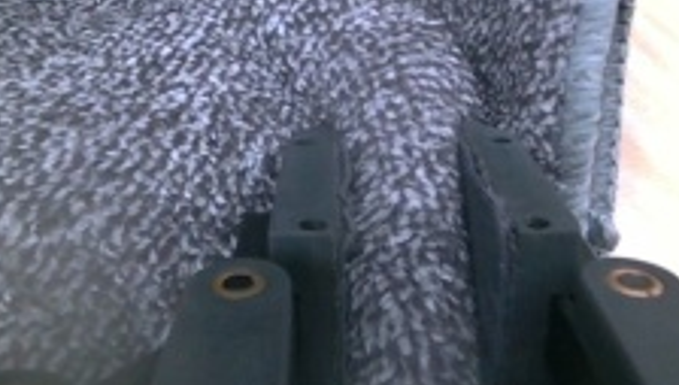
The actual distance between pixel x=62, y=156 and pixel x=544, y=374 is close to 6.2 cm.
The distance from the camera to pixel x=544, y=374 is 7.3 cm.
The camera's distance to pixel x=62, y=156 comes out to 8.2 cm.
By my estimate, pixel x=289, y=256 is 6.8 cm from the camera.
Pixel x=380, y=319 sits 7.4 cm from the camera.
